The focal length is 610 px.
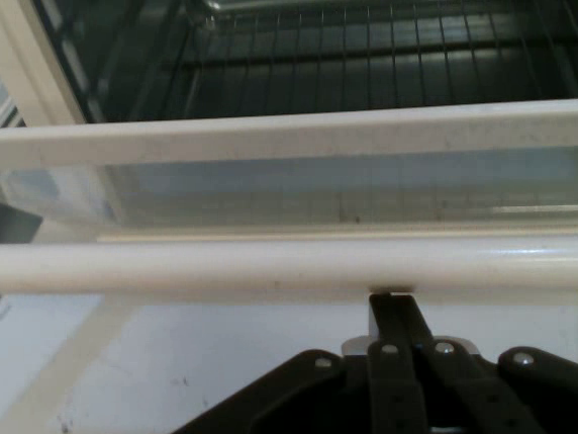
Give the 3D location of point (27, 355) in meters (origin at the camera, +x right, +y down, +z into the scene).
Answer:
(-0.198, 0.105, 0.466)

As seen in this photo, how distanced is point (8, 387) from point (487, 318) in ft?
1.151

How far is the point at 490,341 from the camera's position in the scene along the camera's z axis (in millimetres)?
426

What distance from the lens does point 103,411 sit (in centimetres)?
42.7

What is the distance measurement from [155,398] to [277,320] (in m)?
0.104

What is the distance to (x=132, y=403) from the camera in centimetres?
42.9

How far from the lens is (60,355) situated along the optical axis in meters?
0.463

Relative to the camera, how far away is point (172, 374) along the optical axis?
44.0 centimetres

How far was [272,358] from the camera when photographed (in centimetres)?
43.7

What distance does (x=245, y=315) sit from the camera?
1.542ft

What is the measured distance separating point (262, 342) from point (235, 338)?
0.81 inches

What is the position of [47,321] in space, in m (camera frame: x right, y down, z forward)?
(-0.192, 0.083, 0.487)

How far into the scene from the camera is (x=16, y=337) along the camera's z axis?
18.87 inches

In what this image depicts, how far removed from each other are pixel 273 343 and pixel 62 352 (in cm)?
16.2

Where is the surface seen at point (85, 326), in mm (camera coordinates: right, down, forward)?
(-160, 86, 480)

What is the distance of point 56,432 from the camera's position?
1.380 ft

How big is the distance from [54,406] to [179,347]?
0.310 feet

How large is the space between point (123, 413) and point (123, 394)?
0.015 metres
